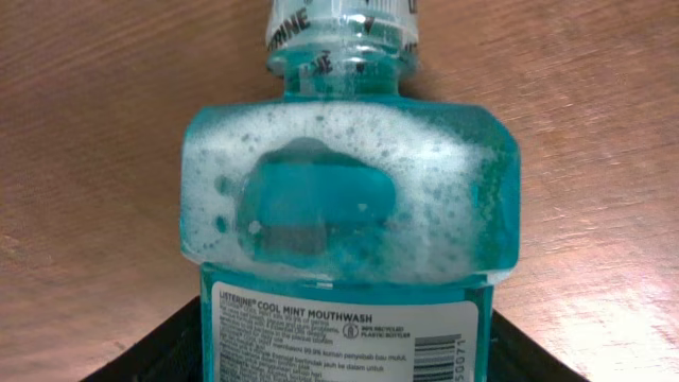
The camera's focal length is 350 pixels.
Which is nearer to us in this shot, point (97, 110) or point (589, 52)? point (589, 52)
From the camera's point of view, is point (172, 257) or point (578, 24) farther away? point (172, 257)
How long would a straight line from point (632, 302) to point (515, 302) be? 29 mm
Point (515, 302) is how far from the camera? 97 mm
